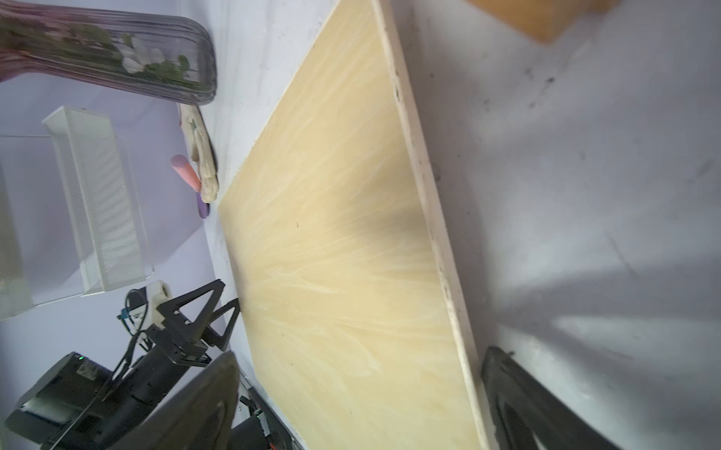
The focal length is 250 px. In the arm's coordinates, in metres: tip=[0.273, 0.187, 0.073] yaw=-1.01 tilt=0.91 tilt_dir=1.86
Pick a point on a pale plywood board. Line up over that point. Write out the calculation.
Pale plywood board: at (356, 317)
Spot straight below the gripper: (424, 320)
Error right in the picture ≈ -0.047 m
Error up in the picture ≈ -0.022 m
Picture right, in the arm's axes = (cos(yaw), sin(yaw)) = (cos(-1.01), sin(-1.01)) = (0.532, -0.847)
Picture up, in the arm's axes = (-sin(yaw), cos(yaw)) = (0.847, 0.532)
Move = error right × picture right + error up × picture up = -0.047 × (0.532, -0.847) + (-0.022) × (0.847, 0.532) = (-0.044, 0.028) m
Target = tip + move = (0.273, 0.187) + (-0.044, 0.028) = (0.229, 0.215) m
Distance to move = √((-0.044)² + 0.028²) = 0.052 m
Lined up to begin with (within 0.02 m)? 0.052 ≥ 0.02, so no
